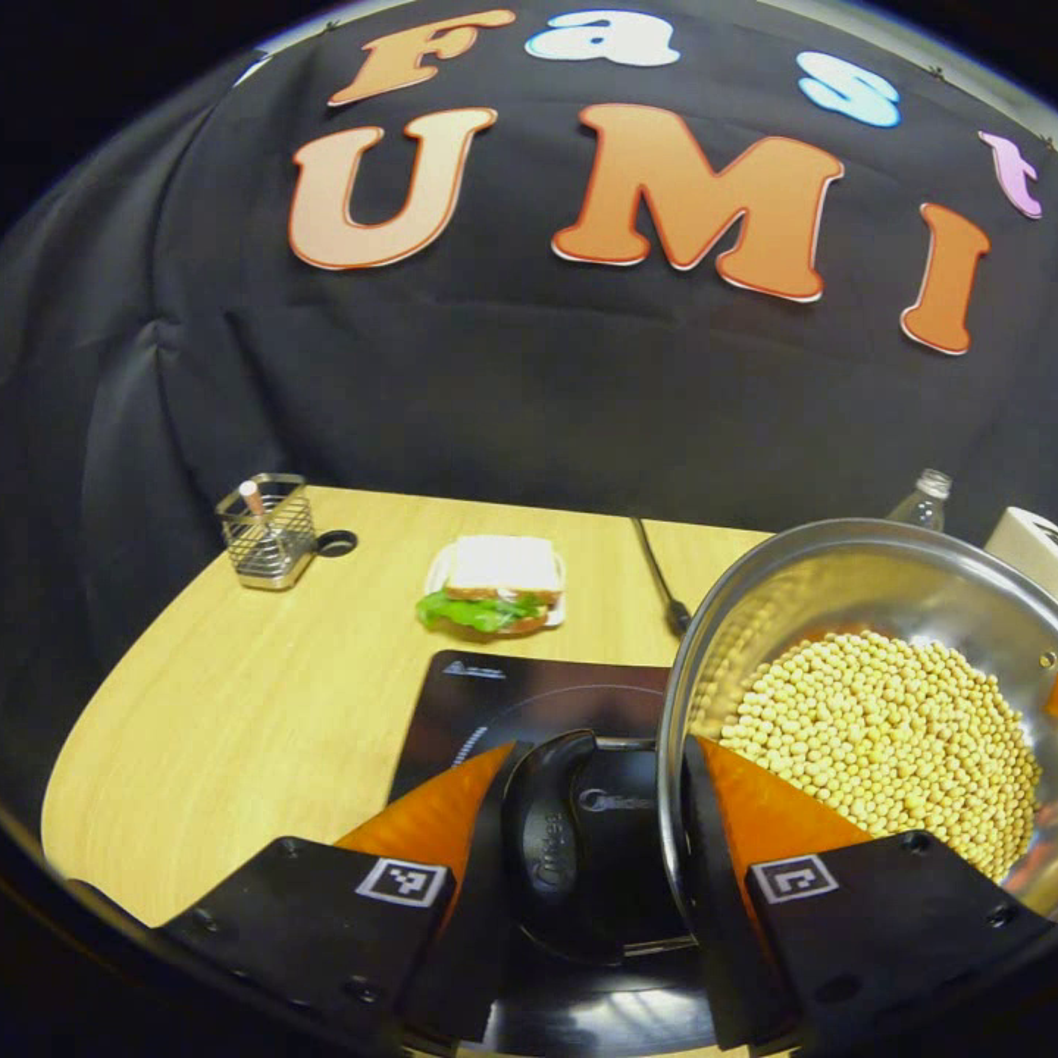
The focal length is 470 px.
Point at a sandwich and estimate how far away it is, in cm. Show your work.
Location: (504, 585)
Opposite edges: (442, 582), (561, 587)
Span in pixels = sqrt((561 - 442)^2 + (587 - 582)^2) = 119 px
Real span: about 10.8 cm
Depth = focal length * real span / span in pixels = 470 * 10.8 / 119 = 42.7 cm
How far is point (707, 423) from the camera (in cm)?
63.5
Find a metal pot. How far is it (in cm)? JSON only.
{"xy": [876, 575], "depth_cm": 20.9}
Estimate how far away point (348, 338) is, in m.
0.57
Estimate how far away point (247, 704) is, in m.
0.29
